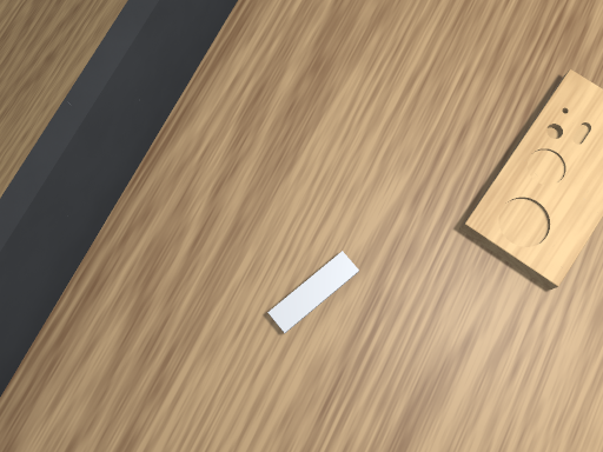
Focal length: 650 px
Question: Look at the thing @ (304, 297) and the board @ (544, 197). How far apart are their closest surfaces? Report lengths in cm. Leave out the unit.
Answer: 9.7

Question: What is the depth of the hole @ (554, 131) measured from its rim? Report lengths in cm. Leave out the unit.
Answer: 0.9

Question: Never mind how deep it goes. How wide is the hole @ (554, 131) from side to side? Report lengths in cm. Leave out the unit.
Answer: 1.4

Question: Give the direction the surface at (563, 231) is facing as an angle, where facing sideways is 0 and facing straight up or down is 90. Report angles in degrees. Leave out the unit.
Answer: 90

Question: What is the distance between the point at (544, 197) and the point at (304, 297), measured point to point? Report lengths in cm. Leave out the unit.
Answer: 22.1

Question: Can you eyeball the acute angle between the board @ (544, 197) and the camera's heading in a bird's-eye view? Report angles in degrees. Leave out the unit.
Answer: 34

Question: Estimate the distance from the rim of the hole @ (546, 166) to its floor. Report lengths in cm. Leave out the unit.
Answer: 0.3

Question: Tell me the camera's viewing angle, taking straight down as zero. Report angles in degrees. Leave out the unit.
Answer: 14

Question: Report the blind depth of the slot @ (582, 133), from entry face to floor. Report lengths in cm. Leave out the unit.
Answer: 0.6

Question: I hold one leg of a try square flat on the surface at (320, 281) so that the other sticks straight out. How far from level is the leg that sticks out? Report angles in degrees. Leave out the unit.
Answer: 90

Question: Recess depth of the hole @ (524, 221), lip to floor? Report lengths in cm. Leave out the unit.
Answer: 0.5

